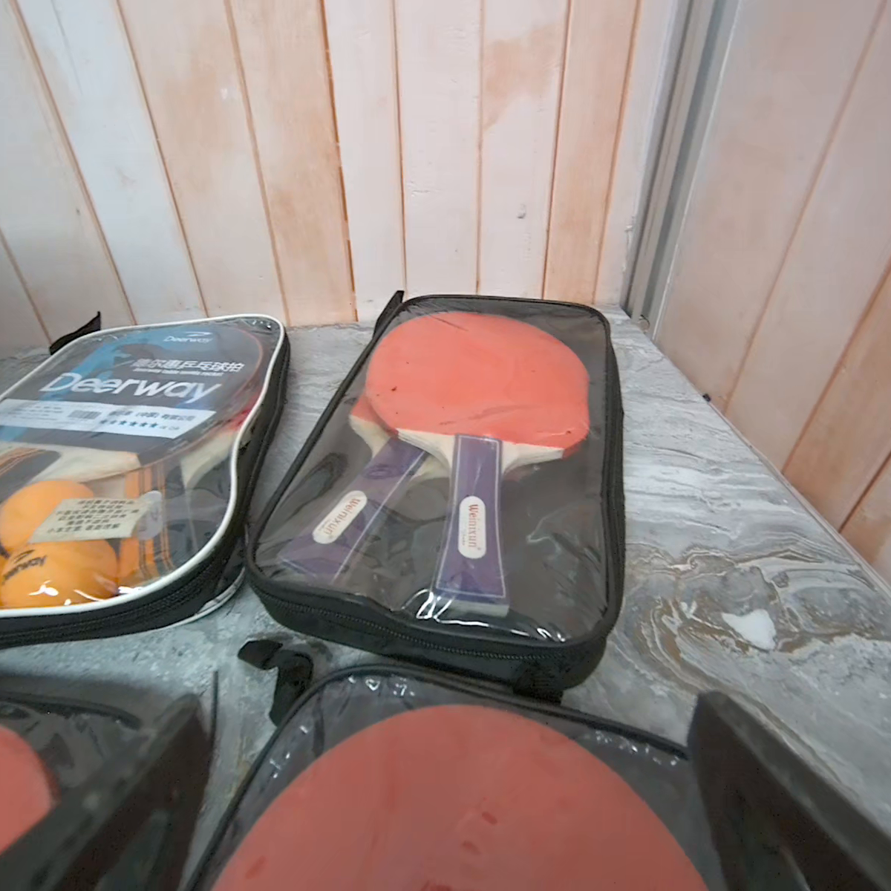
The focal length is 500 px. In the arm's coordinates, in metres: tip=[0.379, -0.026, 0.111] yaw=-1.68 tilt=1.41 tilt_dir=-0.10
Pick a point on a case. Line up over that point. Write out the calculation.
Case: pixel (436, 543)
Going straight down, the gripper lands at: (470, 865)
Error right in the image ≈ -0.015 m
Error up in the image ≈ 0.110 m
Image right, in the arm's axes = (cos(yaw), sin(yaw)) = (cos(-1.68), sin(-1.68)) = (-0.109, -0.994)
Image up, in the arm's axes = (-sin(yaw), cos(yaw)) = (0.994, -0.109)
Move = error right × image right + error up × image up = -0.015 × (-0.109, -0.994) + 0.110 × (0.994, -0.109) = (0.111, 0.003) m
New position = tip + move = (0.379, -0.026) + (0.111, 0.003) = (0.490, -0.023) m
Length of the move = √(0.111² + 0.003²) = 0.111 m
Lined up before the move (within 0.02 m)? 0.111 ≥ 0.02, so no
